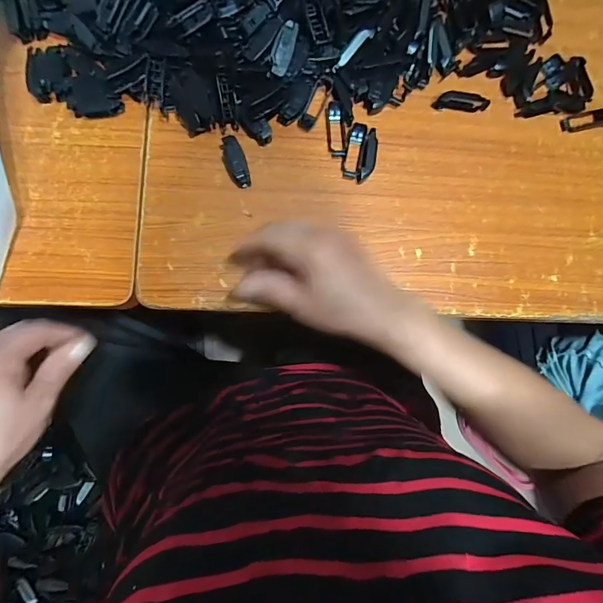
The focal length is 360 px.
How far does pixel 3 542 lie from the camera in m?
0.631

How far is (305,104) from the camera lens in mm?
363

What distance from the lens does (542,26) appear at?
39.8 cm

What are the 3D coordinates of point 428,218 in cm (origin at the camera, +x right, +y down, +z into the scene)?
(13.2, -8.6, 37.4)

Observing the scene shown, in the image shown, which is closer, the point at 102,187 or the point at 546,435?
the point at 546,435

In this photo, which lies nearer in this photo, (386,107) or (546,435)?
(546,435)

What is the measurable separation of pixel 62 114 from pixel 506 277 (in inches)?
18.87

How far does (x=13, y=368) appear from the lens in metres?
0.266

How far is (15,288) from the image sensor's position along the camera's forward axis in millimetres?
335

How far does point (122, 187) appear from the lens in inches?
13.94

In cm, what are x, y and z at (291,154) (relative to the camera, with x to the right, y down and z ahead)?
(-1.0, -15.4, 37.5)

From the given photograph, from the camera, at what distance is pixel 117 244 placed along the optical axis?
0.349m

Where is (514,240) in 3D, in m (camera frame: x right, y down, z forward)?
(0.225, -0.065, 0.381)

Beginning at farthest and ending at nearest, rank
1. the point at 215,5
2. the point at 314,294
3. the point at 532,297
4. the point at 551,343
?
the point at 551,343 > the point at 532,297 > the point at 215,5 > the point at 314,294

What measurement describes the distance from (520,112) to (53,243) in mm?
500

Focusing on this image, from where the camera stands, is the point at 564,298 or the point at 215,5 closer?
the point at 215,5

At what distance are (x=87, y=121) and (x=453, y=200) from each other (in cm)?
38.1

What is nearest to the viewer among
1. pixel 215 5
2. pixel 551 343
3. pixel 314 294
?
pixel 314 294

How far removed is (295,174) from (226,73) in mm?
115

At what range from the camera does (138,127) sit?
363 mm

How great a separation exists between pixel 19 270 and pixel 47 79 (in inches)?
7.29

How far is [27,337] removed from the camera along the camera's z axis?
0.286m

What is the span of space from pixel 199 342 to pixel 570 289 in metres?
0.766
